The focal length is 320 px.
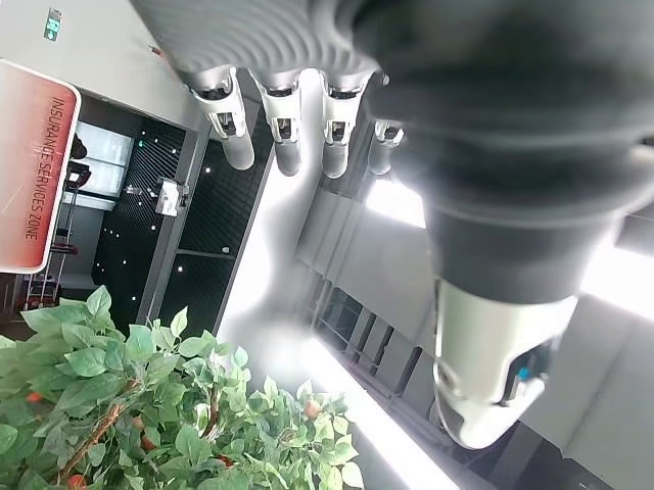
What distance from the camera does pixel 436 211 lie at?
0.07 m

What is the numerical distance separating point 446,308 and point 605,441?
5.885ft

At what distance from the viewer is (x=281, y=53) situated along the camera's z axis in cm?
7.4

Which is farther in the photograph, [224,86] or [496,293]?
[224,86]

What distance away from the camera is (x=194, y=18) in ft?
0.23

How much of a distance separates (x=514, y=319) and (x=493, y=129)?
0.125 feet

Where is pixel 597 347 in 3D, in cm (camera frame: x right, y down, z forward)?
(112.8, 36.1, 137.2)

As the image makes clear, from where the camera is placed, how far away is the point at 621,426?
4.205ft

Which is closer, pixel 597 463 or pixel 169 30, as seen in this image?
pixel 169 30

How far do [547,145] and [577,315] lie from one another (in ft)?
5.77

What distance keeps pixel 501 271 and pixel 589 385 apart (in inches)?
69.63

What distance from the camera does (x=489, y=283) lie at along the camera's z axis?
6.5 centimetres

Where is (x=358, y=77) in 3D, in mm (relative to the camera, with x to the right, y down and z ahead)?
(8, -63, 109)

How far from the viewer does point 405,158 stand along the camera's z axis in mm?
69

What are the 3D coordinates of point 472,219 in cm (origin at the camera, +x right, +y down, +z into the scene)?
(2.7, -0.8, 6.1)

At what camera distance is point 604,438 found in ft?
4.30

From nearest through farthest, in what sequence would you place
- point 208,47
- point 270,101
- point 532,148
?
point 532,148 < point 208,47 < point 270,101

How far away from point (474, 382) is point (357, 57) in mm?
80

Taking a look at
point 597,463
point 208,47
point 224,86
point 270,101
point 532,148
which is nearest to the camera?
point 532,148

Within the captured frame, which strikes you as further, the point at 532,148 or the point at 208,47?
the point at 208,47

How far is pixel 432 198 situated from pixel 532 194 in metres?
0.02

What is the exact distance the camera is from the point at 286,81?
5.41 inches

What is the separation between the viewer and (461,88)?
5.3 centimetres
